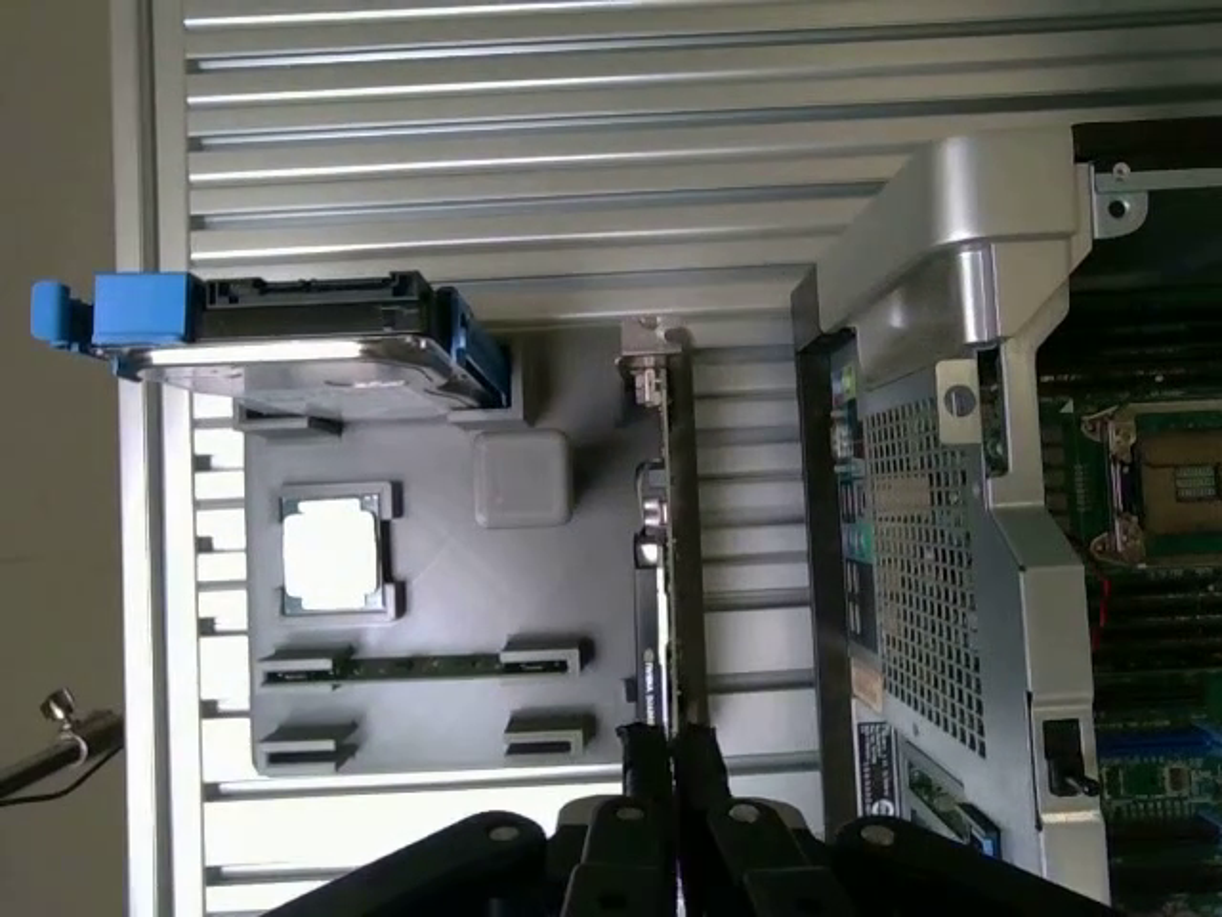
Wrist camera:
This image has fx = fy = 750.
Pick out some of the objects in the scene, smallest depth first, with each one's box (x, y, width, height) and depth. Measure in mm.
1. silver computer case: [794, 128, 313, 772], 212 mm
2. green motherboard: [1041, 388, 181, 527], 344 mm
3. gray plastic tray: [246, 327, 413, 447], 359 mm

